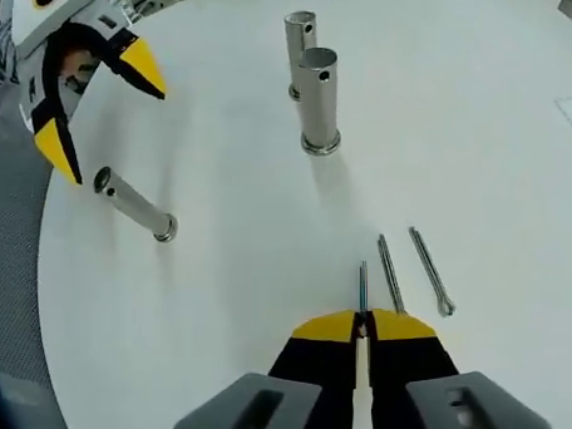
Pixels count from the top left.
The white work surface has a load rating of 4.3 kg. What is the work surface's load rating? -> The work surface's load rating is 4.3 kg.
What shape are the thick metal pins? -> Cylindrical, with flanged ends
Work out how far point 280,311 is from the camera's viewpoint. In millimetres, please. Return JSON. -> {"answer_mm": 130}
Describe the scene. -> A gripper with yellow-tipped black fingers holds a thin metal pin over a white, round-edged surface. Other metal parts rest on the surface, including shiny pins with holes near their ends. Another gripper with yellow tips is visible at the upper left.
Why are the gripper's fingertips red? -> They're yellow, not red.
